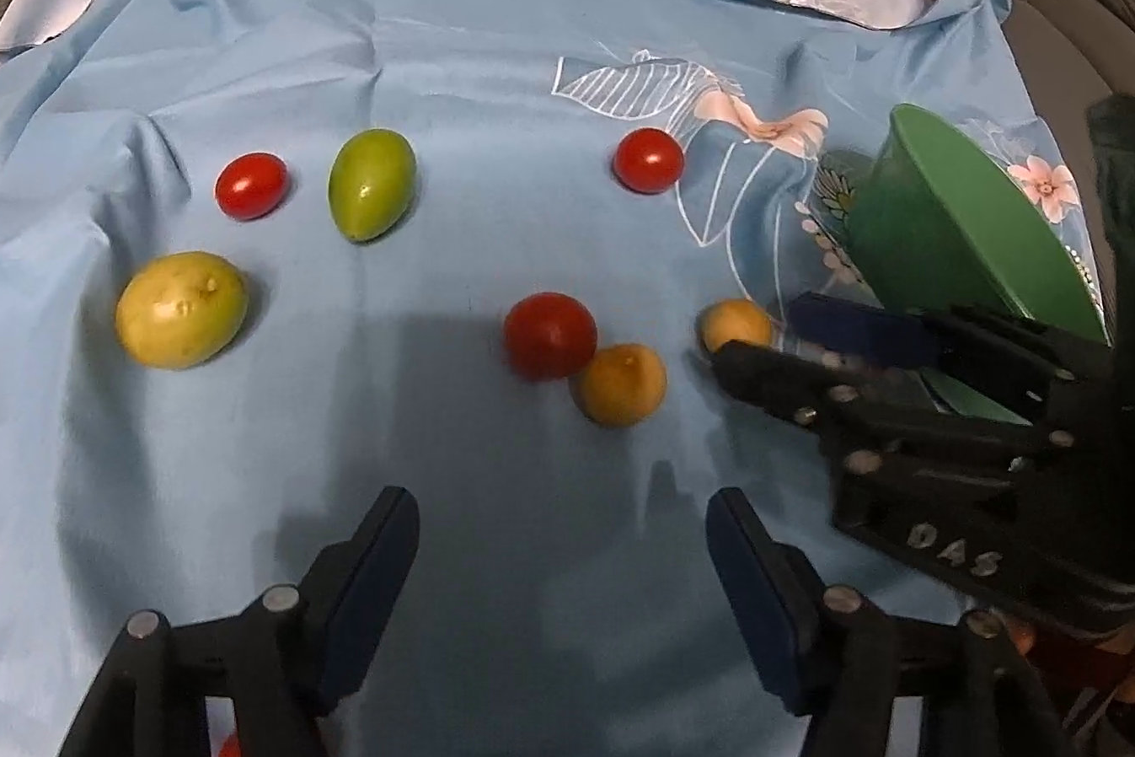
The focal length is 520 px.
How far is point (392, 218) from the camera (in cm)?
17.3
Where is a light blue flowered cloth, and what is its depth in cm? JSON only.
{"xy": [561, 732], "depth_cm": 11.1}
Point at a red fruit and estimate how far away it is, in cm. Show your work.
Position in the image: (548, 328)
Opposite edges: (504, 336), (596, 336)
Size in pixels = 596 - 504 = 92 px
Physical size ≈ 2.8 cm
Distance from the camera = focal length × physical size / size in pixels = 520 × 2.8 / 92 = 15.8 cm
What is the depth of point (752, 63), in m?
0.35
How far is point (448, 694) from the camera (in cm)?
11.1
